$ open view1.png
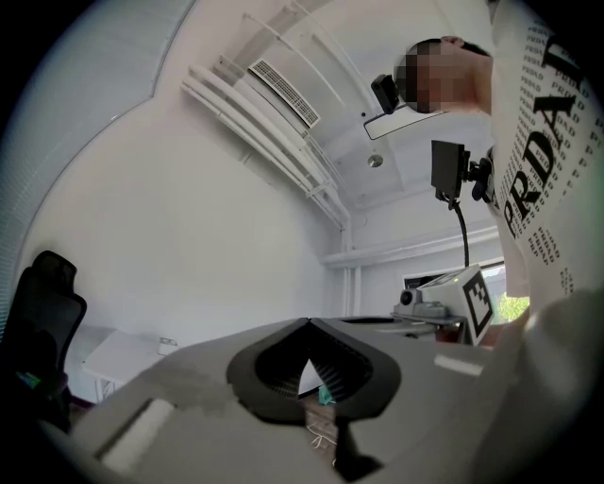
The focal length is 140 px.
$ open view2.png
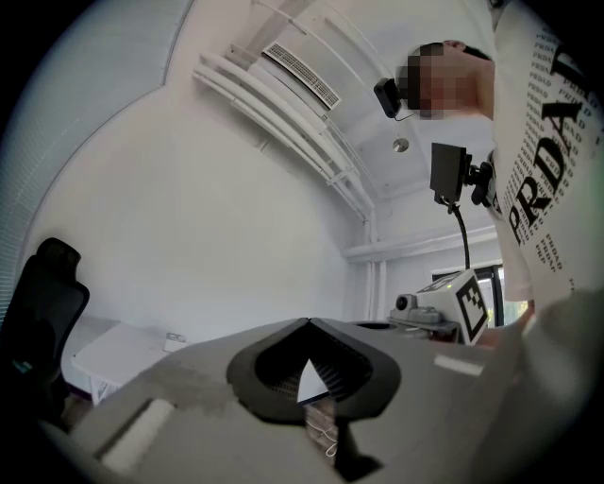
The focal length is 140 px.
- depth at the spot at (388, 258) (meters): 1.84
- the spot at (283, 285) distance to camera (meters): 1.40
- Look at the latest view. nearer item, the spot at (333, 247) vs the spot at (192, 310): spot at (192, 310)
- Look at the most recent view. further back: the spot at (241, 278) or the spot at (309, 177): spot at (309, 177)
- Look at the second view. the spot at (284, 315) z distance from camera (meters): 1.33
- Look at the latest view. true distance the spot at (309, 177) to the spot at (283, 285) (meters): 1.54
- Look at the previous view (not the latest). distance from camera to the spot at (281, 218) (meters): 1.89
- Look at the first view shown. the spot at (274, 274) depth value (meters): 1.63
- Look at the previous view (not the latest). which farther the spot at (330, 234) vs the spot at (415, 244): spot at (330, 234)
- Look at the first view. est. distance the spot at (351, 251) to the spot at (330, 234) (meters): 0.82
